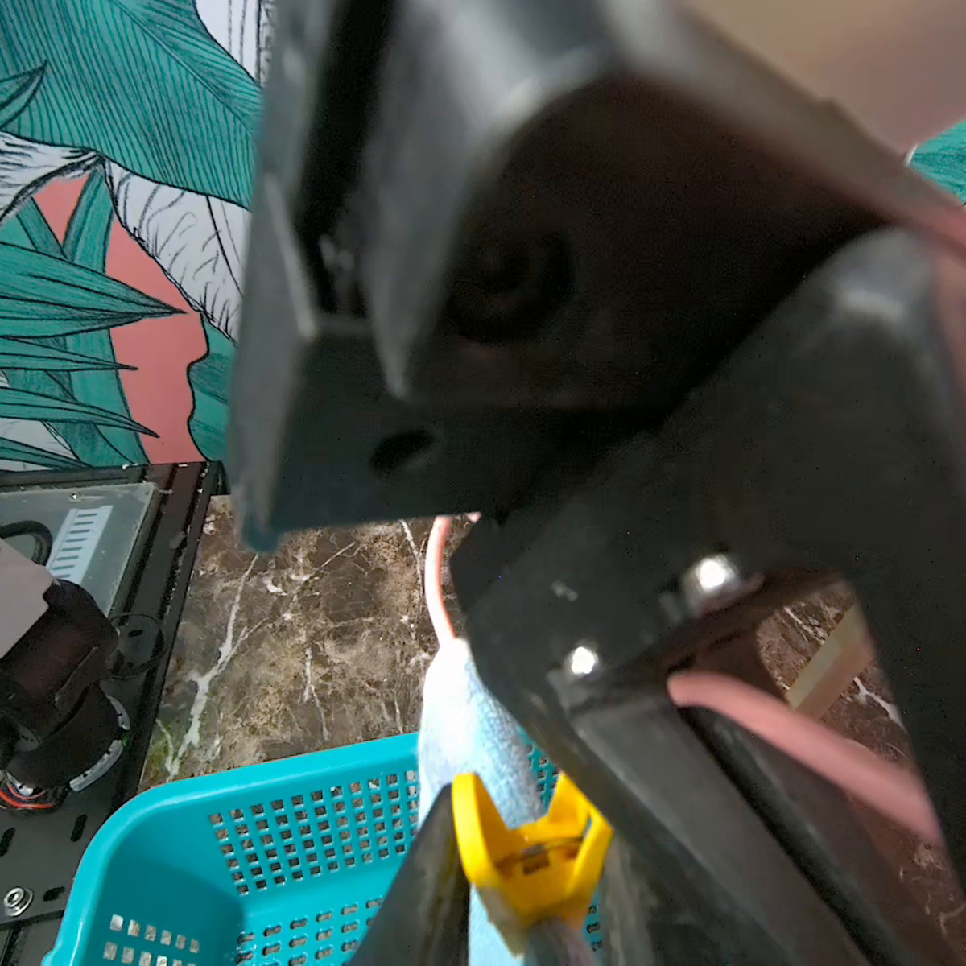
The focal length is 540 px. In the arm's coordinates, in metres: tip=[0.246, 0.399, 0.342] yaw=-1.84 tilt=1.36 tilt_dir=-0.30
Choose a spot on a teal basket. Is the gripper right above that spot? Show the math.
Teal basket: pixel (242, 867)
Going straight down, the gripper lands: below the image
Offset right in the image ≈ -0.133 m
Offset up in the image ≈ 0.077 m
Image right, in the arm's axes = (cos(yaw), sin(yaw)) = (cos(-1.84), sin(-1.84)) = (-0.266, -0.964)
Image up, in the arm's axes = (-sin(yaw), cos(yaw)) = (0.964, -0.266)
Move = offset right · image right + offset up · image up = -0.133 · (-0.266, -0.964) + 0.077 · (0.964, -0.266) = (0.110, 0.108) m
Goal = tip + move = (0.246, 0.399) + (0.110, 0.108) = (0.356, 0.507) m
Length of the move = √(0.110² + 0.108²) = 0.154 m
Lined up (within 0.02 m)? 0.154 ≥ 0.02, so no
